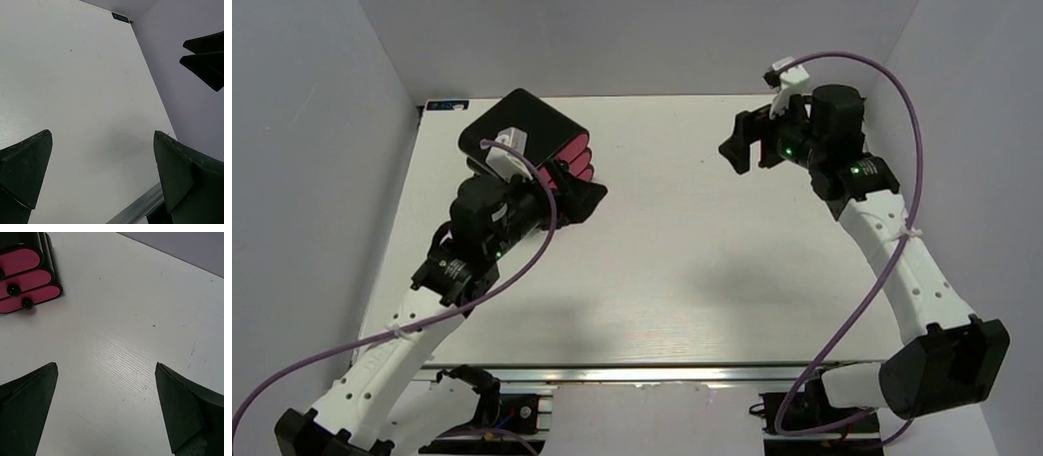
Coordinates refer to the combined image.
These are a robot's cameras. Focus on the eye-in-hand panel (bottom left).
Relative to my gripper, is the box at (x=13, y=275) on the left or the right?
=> I'd say left.
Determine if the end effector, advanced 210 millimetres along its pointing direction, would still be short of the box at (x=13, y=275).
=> Yes
